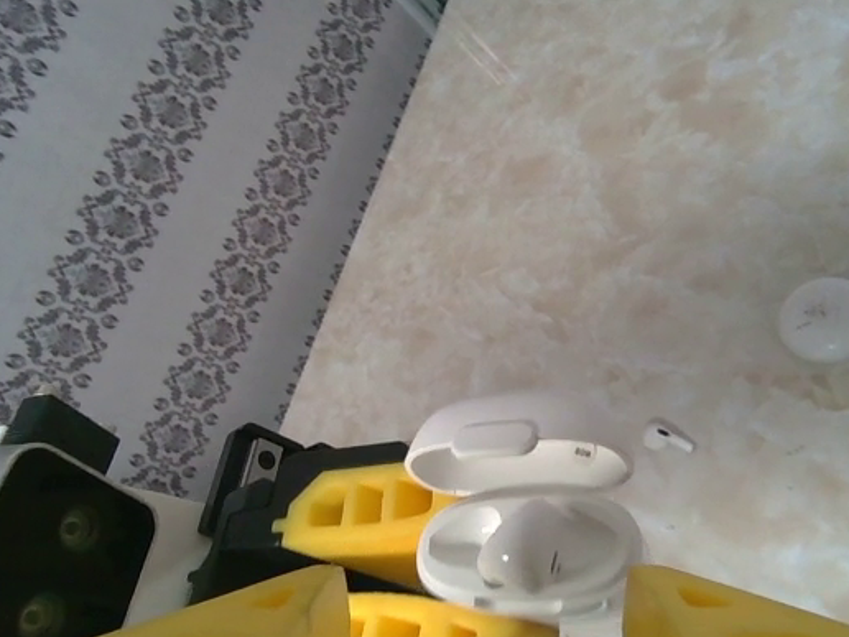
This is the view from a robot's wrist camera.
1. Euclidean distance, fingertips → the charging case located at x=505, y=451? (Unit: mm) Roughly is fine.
32 millimetres.
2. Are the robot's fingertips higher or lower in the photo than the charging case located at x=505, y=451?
Lower.
